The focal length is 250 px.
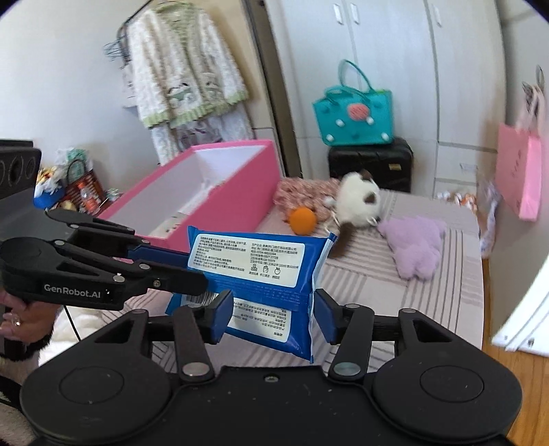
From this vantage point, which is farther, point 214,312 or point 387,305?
point 387,305

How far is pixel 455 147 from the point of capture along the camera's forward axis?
87.2 cm

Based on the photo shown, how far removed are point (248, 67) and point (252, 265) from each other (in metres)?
1.347

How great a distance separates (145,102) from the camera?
0.874 metres

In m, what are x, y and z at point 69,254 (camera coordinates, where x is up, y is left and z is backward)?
(-0.009, 0.122, -0.120)

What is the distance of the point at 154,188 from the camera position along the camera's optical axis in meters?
0.450

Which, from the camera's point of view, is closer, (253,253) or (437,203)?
(253,253)

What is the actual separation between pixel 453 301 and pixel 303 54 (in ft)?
3.666

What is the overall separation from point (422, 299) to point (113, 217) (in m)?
0.470

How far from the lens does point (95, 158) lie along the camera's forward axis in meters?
1.239

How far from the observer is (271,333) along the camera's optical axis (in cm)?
15.0

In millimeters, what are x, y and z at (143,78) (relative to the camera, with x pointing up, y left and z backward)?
(679, 536, -823)

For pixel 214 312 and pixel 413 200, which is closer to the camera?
pixel 214 312

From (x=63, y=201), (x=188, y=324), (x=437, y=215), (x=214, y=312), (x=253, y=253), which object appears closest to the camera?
(x=188, y=324)

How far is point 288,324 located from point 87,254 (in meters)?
0.129

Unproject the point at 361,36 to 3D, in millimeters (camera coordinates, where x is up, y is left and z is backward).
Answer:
(832, -372, -755)

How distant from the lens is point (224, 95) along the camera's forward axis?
112.9cm

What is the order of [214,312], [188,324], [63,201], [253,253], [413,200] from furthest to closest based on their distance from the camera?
[63,201] → [413,200] → [253,253] → [214,312] → [188,324]

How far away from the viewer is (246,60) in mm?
1113

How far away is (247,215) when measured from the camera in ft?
1.288

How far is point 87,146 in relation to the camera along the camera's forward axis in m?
1.169

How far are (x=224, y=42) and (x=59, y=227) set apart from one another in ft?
4.257

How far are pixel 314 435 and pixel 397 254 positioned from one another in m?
0.290
